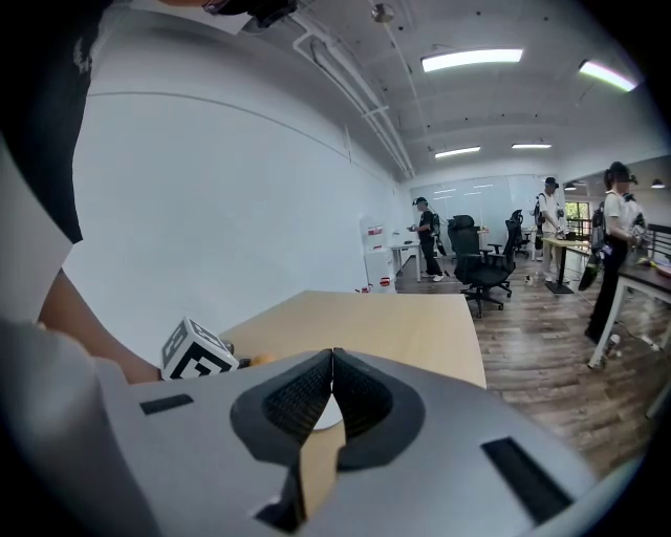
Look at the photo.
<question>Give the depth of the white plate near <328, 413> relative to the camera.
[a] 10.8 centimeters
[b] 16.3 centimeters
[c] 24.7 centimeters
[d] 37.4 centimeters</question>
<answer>[c] 24.7 centimeters</answer>
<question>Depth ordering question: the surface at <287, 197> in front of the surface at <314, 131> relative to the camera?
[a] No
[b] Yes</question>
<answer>[b] Yes</answer>
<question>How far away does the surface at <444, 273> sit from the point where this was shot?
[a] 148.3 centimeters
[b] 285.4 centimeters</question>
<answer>[b] 285.4 centimeters</answer>
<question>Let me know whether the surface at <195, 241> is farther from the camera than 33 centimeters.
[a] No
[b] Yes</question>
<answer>[b] Yes</answer>
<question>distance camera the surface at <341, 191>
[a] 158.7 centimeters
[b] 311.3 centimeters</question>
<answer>[a] 158.7 centimeters</answer>
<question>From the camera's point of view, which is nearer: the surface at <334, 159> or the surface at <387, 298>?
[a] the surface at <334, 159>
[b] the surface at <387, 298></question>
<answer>[b] the surface at <387, 298></answer>
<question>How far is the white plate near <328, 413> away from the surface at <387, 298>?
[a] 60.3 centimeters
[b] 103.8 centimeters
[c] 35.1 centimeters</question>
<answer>[a] 60.3 centimeters</answer>
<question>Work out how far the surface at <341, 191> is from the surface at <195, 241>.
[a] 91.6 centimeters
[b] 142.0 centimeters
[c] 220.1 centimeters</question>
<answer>[b] 142.0 centimeters</answer>
